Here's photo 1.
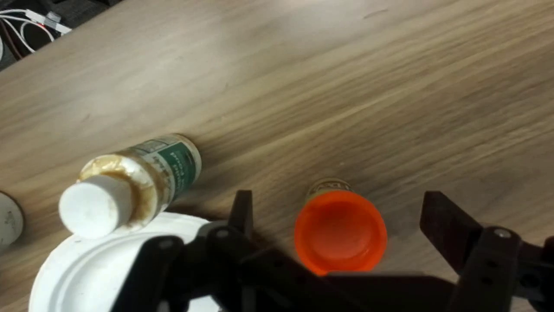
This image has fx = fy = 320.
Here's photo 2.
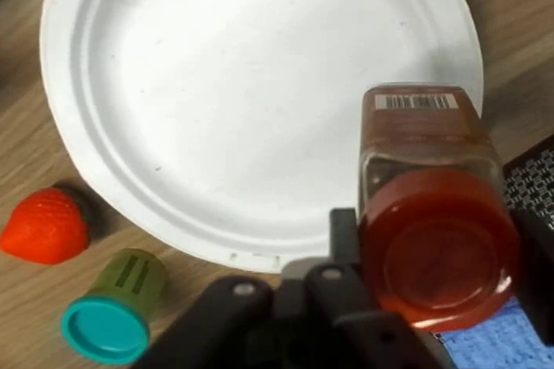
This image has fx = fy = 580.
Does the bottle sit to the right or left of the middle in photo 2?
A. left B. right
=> B
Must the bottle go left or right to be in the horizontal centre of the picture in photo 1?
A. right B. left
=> A
